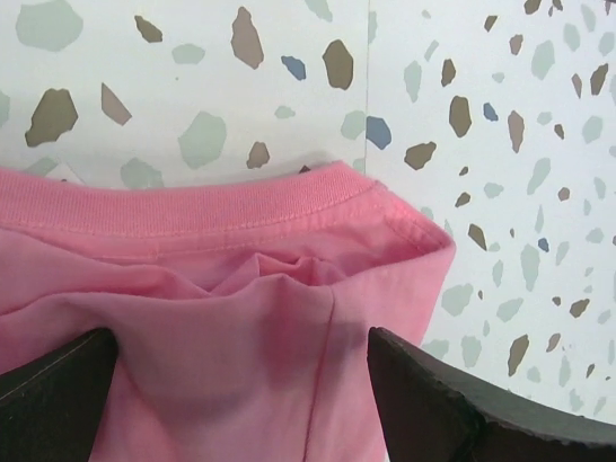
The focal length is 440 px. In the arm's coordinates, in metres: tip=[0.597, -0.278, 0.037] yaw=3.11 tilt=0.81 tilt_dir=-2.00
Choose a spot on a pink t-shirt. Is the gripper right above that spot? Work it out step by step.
Pink t-shirt: at (240, 293)
Spot straight below the gripper: (237, 335)
Error right in the image: about 0.002 m
Error up in the image: about 0.014 m
Image right, in the arm's axes = (cos(yaw), sin(yaw)) = (cos(3.11), sin(3.11)) = (-1.000, 0.032)
Image up, in the arm's axes = (-sin(yaw), cos(yaw)) = (-0.032, -1.000)
Move = error right * image right + error up * image up = 0.002 * (-1.000, 0.032) + 0.014 * (-0.032, -1.000) = (-0.002, -0.014) m
Goal = tip + move = (0.597, -0.278) + (-0.002, -0.014) = (0.595, -0.292) m
Distance to move = sqrt((-0.002)^2 + (-0.014)^2) = 0.014 m
Lined up (within 0.02 m)? 0.014 < 0.02, so yes
